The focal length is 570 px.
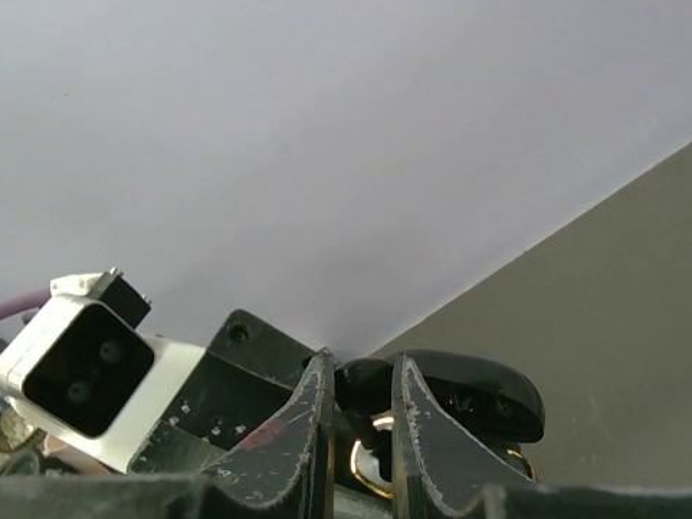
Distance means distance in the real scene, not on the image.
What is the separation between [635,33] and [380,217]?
1.218 feet

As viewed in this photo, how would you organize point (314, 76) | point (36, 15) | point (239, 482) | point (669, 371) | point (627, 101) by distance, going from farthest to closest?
point (627, 101), point (314, 76), point (36, 15), point (669, 371), point (239, 482)

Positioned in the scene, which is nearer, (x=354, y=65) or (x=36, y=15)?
(x=36, y=15)

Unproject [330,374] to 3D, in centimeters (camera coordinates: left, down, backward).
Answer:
(0.4, 2.8, -13.4)

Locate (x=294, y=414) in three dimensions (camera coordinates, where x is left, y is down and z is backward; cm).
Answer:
(0.9, 2.9, -10.3)

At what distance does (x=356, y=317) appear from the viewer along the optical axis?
0.746 metres

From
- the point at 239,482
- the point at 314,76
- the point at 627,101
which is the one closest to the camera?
the point at 239,482

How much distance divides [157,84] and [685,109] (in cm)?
64.6

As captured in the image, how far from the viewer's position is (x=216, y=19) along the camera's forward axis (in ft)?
1.821

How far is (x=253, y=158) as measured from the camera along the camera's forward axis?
0.622m

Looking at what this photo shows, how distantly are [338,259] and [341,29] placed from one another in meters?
0.260

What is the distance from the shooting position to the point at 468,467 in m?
0.078

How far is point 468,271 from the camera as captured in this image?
29.63 inches

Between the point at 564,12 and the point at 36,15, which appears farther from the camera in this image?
the point at 564,12

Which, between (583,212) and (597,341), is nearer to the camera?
(597,341)

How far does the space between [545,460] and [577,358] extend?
0.373 feet

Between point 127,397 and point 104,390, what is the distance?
0.011m

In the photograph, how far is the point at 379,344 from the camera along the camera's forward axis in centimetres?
77.4

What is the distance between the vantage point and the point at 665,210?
2.042 ft

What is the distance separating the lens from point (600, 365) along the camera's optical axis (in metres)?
0.520

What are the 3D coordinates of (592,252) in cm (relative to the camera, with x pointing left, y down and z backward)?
(-28.4, -0.8, -63.4)

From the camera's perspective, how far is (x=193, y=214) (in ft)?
2.080

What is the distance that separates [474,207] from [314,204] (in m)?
0.205
